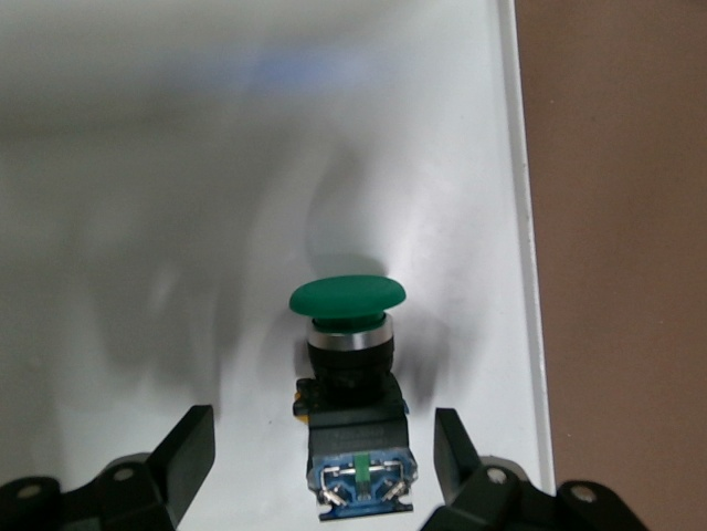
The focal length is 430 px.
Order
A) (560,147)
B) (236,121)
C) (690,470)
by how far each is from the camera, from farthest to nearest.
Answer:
(690,470) > (560,147) > (236,121)

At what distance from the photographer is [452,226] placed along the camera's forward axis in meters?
0.168

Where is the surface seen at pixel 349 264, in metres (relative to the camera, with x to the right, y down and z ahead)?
(-0.003, -0.001, 0.167)

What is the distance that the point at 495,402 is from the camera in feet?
0.578

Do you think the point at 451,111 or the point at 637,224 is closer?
the point at 451,111

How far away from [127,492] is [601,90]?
0.890ft

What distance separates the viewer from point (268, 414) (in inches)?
6.78

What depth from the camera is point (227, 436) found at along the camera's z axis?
17.2 cm

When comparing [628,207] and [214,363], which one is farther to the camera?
[628,207]

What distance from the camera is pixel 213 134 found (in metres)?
0.159

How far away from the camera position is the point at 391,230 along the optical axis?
0.167 metres

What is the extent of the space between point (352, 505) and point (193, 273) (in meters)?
0.102

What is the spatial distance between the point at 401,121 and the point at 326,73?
1.30 inches

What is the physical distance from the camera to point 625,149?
23.4 cm

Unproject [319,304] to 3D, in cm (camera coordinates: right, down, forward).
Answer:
(-1.2, 1.2, 14.1)

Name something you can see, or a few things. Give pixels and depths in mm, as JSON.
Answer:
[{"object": "button", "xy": [349, 376], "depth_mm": 143}]

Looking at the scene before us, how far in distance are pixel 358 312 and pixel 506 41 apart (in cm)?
16.2

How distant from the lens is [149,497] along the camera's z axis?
101 mm
